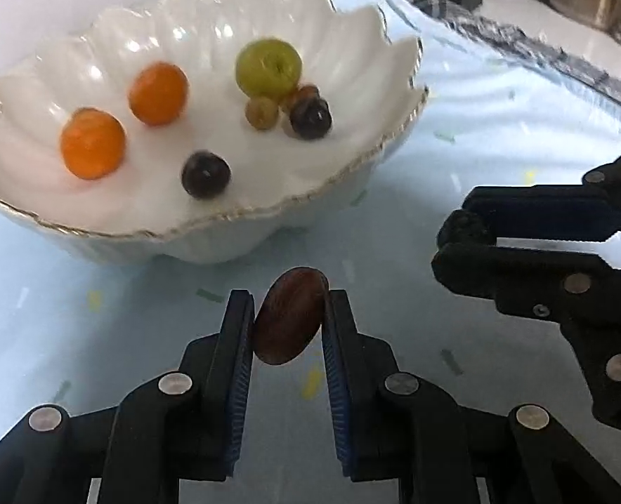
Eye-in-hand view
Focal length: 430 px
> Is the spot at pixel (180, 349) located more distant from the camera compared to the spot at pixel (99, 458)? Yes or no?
Yes.
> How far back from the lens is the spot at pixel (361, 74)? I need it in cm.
27.7
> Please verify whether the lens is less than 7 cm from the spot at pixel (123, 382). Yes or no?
No.
